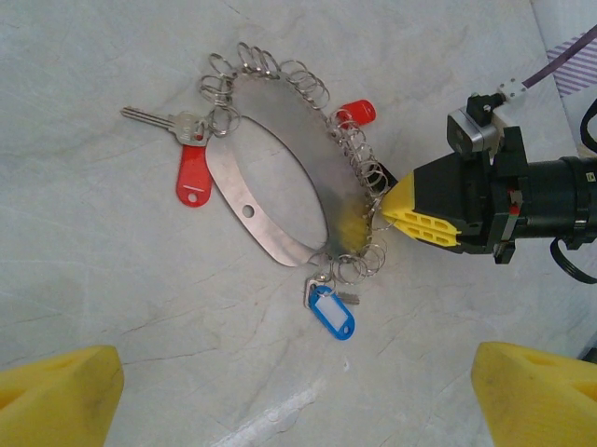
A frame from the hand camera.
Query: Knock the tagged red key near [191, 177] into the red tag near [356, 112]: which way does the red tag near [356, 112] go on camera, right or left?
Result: right
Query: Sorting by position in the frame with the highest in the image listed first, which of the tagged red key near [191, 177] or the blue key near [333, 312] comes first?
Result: the tagged red key
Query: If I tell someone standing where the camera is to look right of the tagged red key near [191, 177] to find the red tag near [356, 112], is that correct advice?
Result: yes
